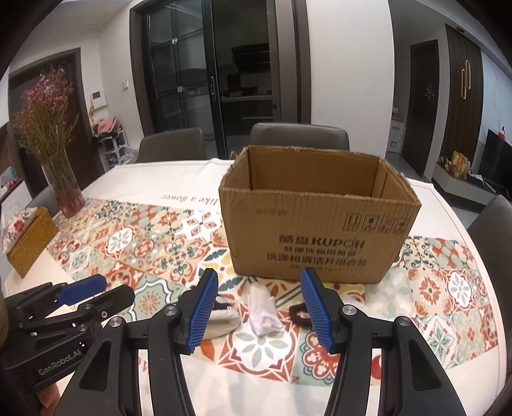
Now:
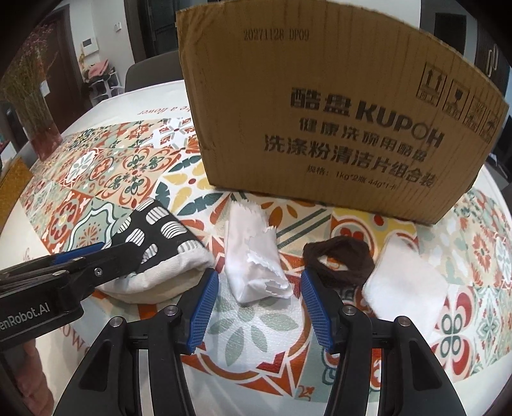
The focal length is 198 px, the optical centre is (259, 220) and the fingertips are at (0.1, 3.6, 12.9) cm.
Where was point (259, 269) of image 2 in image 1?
[267, 319]
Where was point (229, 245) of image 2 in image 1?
[251, 308]
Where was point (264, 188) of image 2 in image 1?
[267, 275]
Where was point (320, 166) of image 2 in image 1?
[296, 265]
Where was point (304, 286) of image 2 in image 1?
[289, 325]
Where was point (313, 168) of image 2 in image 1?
[293, 266]
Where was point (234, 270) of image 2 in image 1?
[254, 320]
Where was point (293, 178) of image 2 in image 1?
[283, 270]
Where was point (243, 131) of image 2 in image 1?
[256, 251]
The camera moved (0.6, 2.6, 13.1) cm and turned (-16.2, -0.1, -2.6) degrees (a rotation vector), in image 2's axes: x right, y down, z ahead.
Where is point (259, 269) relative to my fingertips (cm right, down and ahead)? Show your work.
In image 1: (267, 319)
Lens distortion: too large to triangulate
Estimated depth ≈ 11.2 cm
Right of the camera = (x - centre x) * depth / focal length = (259 - 259) * 11.2 / 198 = 0.0 cm
Down from the camera = (y - centre y) * depth / focal length = (269 - 220) * 11.2 / 198 = 2.8 cm
Offset = (right, down, depth) - fingertips = (0.0, 2.8, 11.2) - (0.1, 3.6, 12.9) = (-0.1, -0.8, -1.7) cm
Is that point where the fingertips would close? maybe
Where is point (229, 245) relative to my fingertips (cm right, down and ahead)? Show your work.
In image 1: (251, 308)
Lens distortion: small
With the camera's turn undone = (251, 308) rotated by (16.2, 0.1, 2.6) degrees = (249, 247)
Disparity in x = 249 - 229 = 20 px
Pixels from centre = 249 - 259 = -10 px
Depth = (focal length * move right - pixels from centre * move ahead) / disparity = (198 * 0.6 - (-10) * 13.1) / 20 = (118.8 - (-131)) / 20 = 249.8 / 20 = 12.5 cm
Right of the camera = (x - centre x) * depth / focal length = (229 - 259) * 12.5 / 198 = -1.9 cm
Down from the camera = (y - centre y) * depth / focal length = (245 - 220) * 12.5 / 198 = 1.6 cm
Offset = (right, down, depth) - fingertips = (-1.9, 1.6, 12.5) - (0.1, 3.6, 12.9) = (-2.0, -2.0, -0.4) cm
Is that point where the fingertips would close? no
